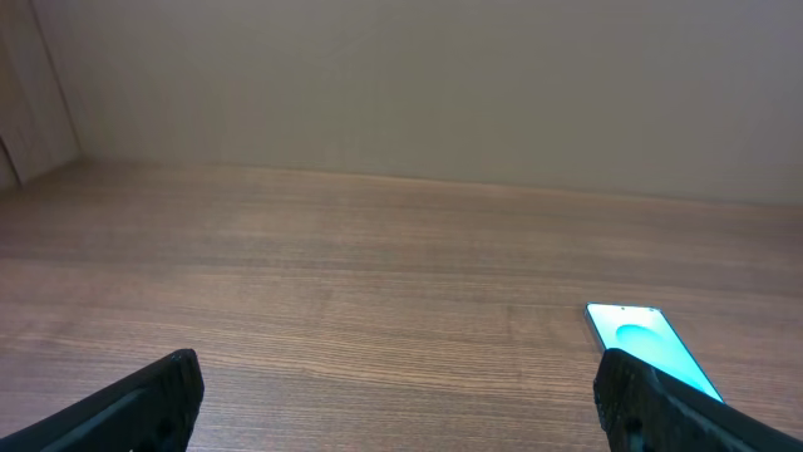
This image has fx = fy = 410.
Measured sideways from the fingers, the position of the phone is 20.2 centimetres right.
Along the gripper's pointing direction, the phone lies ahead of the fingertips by 20.9 centimetres.
